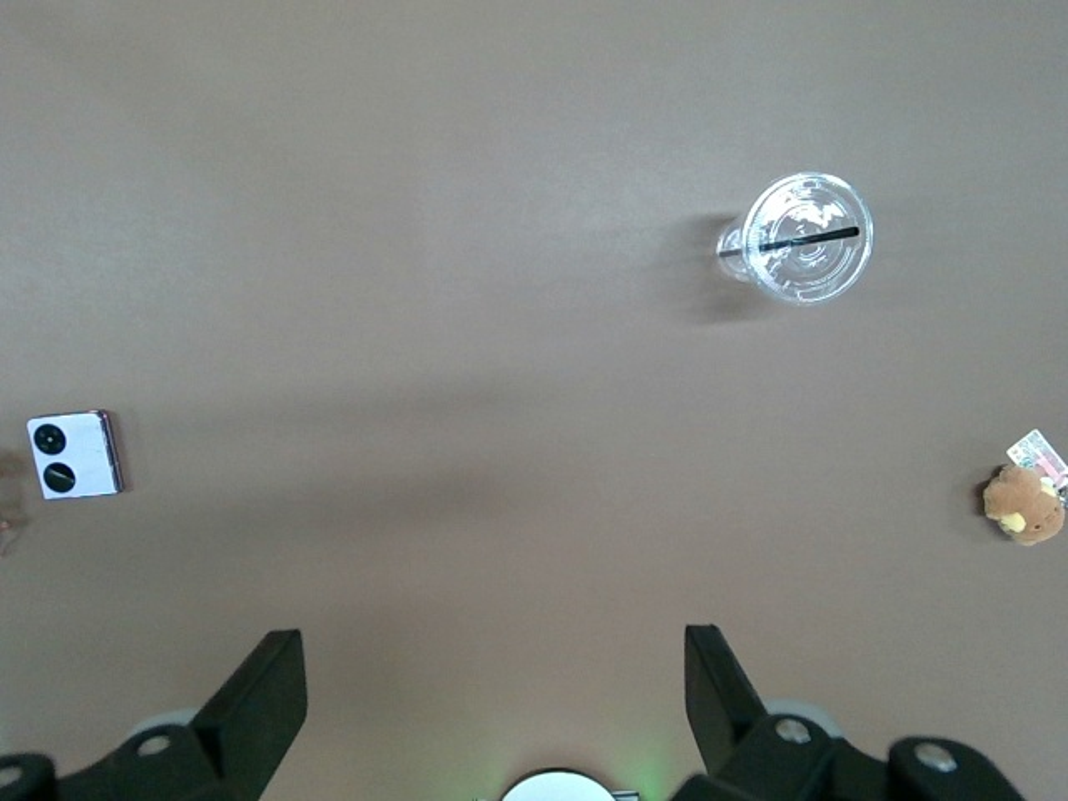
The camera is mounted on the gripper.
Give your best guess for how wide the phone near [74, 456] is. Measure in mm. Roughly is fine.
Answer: 81 mm.
